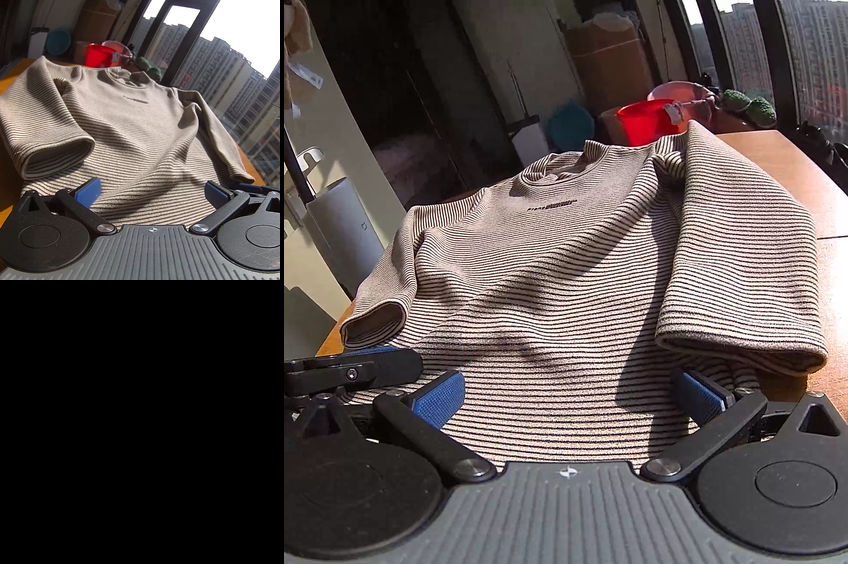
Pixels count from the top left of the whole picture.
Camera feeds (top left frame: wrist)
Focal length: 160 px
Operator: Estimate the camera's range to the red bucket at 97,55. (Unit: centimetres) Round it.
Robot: The red bucket at 97,55 sits about 143 cm away.
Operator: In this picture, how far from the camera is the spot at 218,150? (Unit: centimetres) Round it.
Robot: About 28 cm.
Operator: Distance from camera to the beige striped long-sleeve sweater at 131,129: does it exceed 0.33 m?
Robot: no
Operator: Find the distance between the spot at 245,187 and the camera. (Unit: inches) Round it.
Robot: Its depth is about 9 in.
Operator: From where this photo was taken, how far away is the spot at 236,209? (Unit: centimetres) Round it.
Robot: 7 cm, roughly.
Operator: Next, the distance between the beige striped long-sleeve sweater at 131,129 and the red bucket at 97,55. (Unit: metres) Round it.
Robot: Estimated: 1.51 m.
